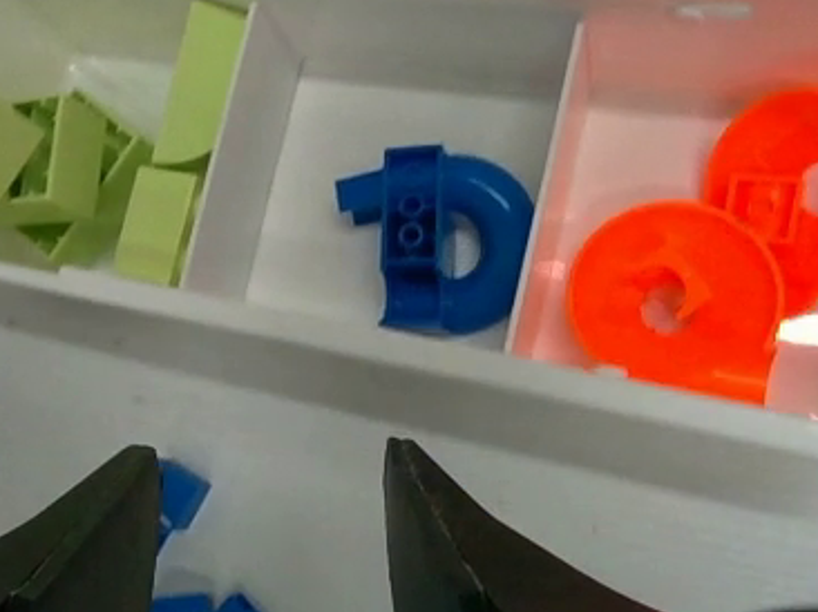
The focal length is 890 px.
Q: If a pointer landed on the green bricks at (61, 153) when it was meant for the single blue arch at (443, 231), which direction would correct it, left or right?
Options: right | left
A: right
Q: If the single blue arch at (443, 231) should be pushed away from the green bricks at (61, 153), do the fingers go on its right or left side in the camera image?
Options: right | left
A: left
